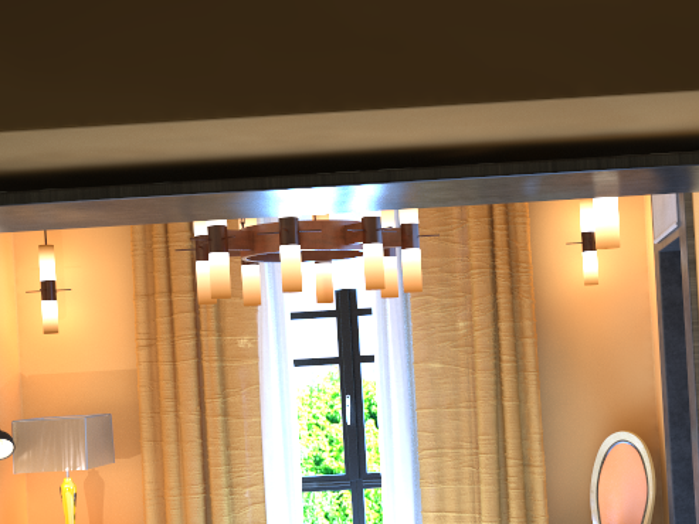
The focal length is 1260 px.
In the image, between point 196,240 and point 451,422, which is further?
point 451,422

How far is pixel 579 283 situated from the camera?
762 cm

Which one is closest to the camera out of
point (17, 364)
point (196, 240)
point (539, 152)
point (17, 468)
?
point (539, 152)

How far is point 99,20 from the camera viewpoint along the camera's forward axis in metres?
3.07

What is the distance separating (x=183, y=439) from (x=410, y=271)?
2438mm

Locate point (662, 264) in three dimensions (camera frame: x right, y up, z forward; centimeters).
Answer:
(171, -1, 677)

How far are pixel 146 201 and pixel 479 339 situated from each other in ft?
13.3

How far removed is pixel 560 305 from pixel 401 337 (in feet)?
3.27

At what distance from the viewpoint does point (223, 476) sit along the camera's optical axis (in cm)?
759

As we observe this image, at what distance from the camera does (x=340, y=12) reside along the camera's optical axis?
3003 millimetres

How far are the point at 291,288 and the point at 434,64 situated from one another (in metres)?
2.53

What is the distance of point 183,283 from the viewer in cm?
770

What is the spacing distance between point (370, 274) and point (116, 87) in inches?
101

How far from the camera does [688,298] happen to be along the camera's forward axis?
574 centimetres

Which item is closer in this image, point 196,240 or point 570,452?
point 196,240

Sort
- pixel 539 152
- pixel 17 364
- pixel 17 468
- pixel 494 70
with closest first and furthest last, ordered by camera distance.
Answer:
pixel 494 70
pixel 539 152
pixel 17 468
pixel 17 364

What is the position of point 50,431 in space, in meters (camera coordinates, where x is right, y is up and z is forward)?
(-1.67, -0.96, 7.25)

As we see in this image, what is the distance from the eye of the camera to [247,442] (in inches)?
301

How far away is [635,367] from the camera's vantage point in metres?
7.54

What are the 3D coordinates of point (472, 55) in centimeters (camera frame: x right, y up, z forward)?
(29, 48, 296)

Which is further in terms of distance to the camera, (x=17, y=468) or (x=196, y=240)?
(x=17, y=468)

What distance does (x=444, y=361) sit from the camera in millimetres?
7545

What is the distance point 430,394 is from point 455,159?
3986 millimetres
